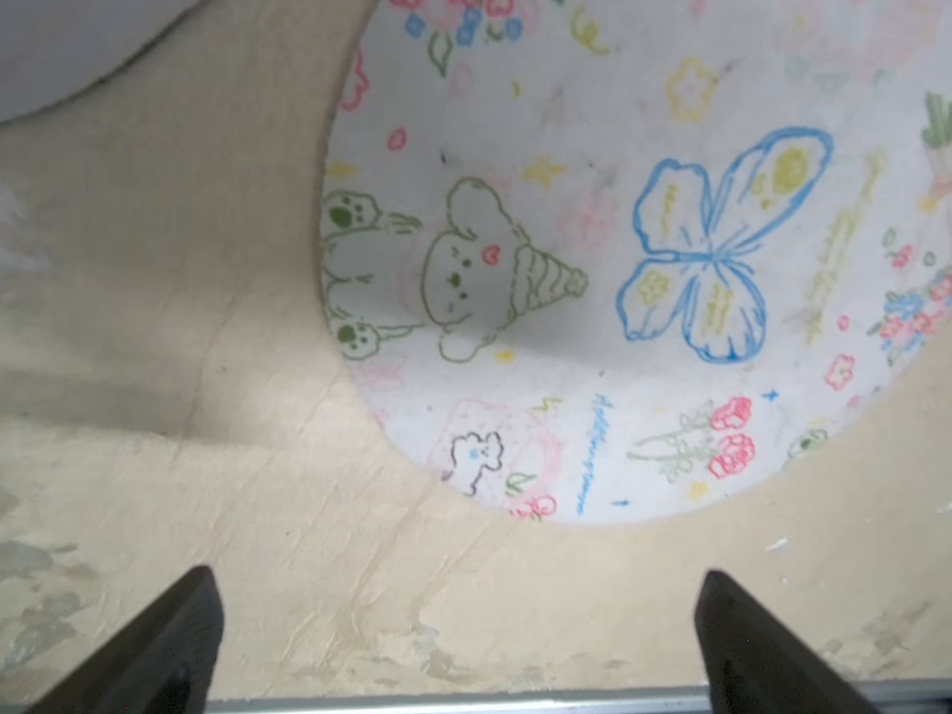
Compute the left/right, up/down and forward/back components of the move to the butterfly coaster at pixel (x=700, y=237), in the hand frame.
Right 5.5 centimeters; up 5.0 centimeters; forward 5.7 centimeters
